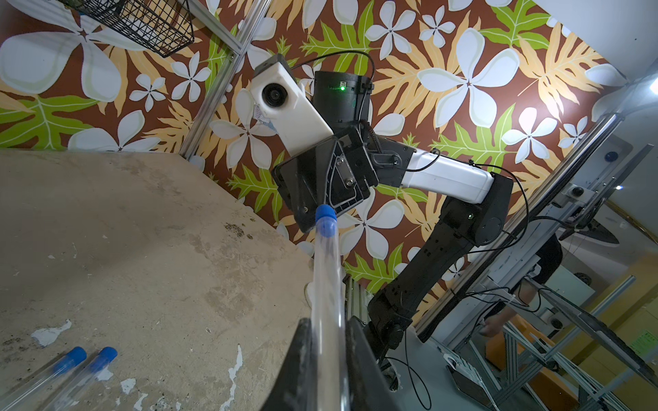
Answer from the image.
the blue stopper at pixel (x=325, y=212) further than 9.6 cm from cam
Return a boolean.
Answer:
True
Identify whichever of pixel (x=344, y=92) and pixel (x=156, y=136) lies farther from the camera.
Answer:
Pixel (x=156, y=136), by depth.
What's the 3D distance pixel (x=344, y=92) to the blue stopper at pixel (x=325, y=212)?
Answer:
Looks like 17.6 cm.
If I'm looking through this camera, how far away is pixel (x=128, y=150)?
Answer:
That's 64.1 cm.
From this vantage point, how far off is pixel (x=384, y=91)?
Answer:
Estimated at 72.2 cm.
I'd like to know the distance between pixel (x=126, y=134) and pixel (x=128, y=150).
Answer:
Roughly 5.5 cm in a straight line.
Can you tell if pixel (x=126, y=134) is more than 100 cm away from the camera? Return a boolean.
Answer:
False
